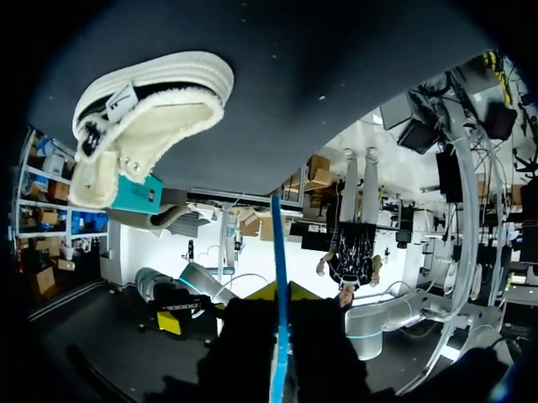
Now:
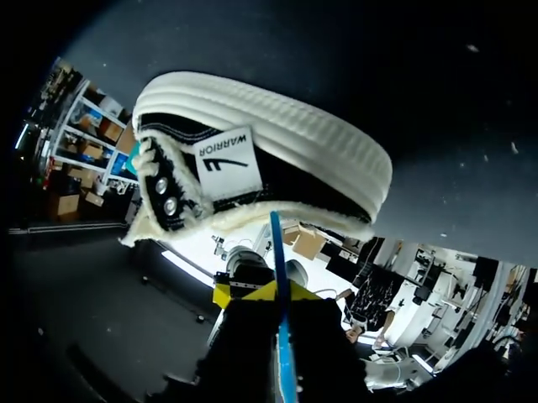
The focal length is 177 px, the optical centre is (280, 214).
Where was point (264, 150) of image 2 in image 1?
[139, 86]
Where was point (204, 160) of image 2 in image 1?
[110, 106]
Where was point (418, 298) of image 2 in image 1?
[401, 242]
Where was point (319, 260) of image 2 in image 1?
[292, 243]
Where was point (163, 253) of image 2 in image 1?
hidden
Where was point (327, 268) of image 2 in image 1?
[302, 247]
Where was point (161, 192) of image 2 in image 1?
[90, 141]
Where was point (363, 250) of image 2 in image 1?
[328, 216]
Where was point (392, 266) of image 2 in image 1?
[360, 219]
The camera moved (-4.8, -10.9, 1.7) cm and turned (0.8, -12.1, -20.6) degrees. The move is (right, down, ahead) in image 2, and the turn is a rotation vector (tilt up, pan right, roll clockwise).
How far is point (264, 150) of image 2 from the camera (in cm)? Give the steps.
Same point in image 1: (139, 86)
Lens distortion: too large to triangulate
Depth by eye ≈ 8.6 cm
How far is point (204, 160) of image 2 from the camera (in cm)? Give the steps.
Same point in image 1: (110, 106)
Lens distortion: too large to triangulate
Depth by eye ≈ 8.7 cm
